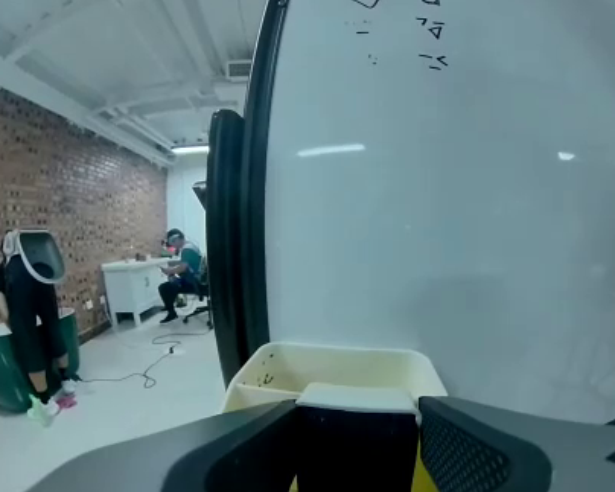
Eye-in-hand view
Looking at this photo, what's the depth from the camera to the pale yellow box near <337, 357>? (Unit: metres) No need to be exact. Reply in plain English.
0.15 meters.
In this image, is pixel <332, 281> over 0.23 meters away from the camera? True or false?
False
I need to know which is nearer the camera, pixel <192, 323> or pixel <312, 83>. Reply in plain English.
Pretty sure it's pixel <312, 83>.
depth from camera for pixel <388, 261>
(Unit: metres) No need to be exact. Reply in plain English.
It's roughly 0.15 meters from the lens.
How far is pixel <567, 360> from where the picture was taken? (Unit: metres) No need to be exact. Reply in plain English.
I'd say 0.11 meters.
